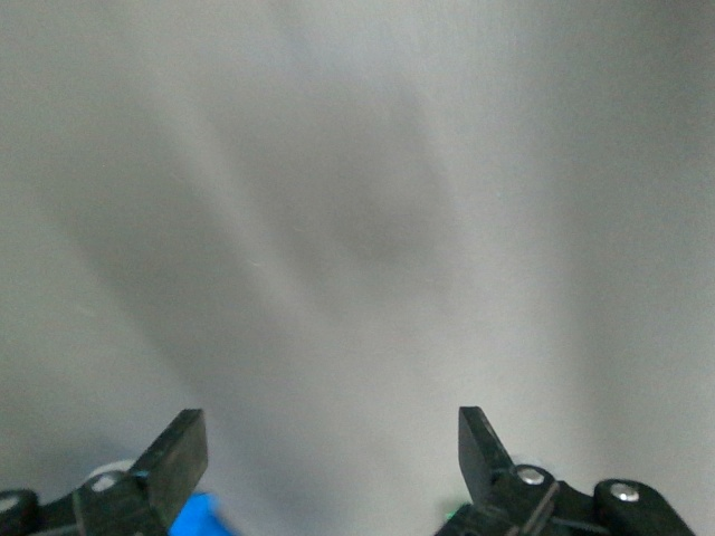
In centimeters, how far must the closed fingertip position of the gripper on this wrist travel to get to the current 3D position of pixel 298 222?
17.8

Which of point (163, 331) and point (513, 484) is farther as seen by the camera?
point (163, 331)

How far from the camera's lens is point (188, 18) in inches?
9.90

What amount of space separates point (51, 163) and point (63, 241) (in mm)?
62

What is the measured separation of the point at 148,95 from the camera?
0.899 feet

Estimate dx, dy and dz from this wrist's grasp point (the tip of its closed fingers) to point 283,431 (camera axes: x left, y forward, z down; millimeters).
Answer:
(64, 250, 90)

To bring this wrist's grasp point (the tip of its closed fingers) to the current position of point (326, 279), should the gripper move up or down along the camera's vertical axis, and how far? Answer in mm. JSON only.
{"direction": "up", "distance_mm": 57}

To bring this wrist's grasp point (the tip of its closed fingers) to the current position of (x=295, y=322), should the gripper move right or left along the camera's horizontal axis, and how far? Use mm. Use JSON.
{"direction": "left", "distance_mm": 43}

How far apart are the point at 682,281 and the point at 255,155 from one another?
1.030 ft

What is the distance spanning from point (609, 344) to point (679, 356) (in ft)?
0.189

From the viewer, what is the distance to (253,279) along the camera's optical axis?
33.5 cm

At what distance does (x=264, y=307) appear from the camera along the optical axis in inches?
13.62

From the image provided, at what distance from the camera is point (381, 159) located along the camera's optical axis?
0.283 m

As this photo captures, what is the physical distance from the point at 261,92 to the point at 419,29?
0.332 feet

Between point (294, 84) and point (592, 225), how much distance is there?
0.713 feet

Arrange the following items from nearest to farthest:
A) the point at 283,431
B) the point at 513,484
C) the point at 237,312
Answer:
the point at 513,484
the point at 237,312
the point at 283,431

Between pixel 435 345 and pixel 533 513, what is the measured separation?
0.859 ft

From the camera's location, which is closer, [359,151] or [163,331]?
[359,151]

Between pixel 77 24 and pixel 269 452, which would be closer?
pixel 77 24

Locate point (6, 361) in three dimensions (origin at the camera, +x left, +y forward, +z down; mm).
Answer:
(328, 397, 82)

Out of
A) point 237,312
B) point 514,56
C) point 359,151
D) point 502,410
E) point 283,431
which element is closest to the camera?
point 514,56

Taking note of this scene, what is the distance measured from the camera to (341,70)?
0.259 m

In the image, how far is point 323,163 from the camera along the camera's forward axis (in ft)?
0.941

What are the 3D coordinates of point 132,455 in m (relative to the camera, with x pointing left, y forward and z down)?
(0.239, 0.450, 0.191)

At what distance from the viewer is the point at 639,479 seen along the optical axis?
41.1 centimetres

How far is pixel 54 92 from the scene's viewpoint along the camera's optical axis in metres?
0.277

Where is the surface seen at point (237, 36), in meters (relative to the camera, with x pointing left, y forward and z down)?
(0.073, 0.254, -0.140)
